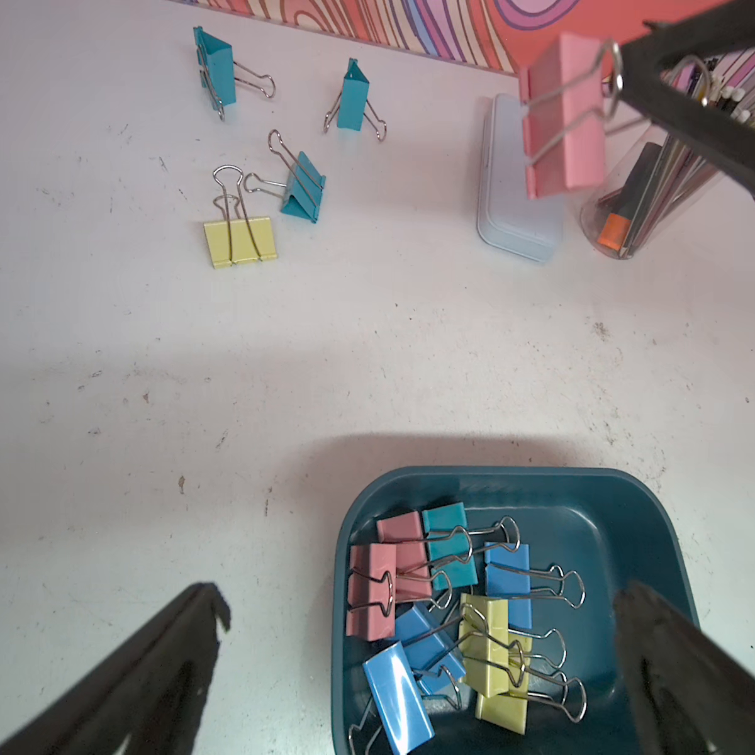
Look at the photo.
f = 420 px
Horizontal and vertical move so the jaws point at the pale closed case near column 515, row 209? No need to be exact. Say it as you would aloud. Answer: right eleven centimetres / up three centimetres
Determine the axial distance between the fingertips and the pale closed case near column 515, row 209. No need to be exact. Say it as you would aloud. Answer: thirty-nine centimetres
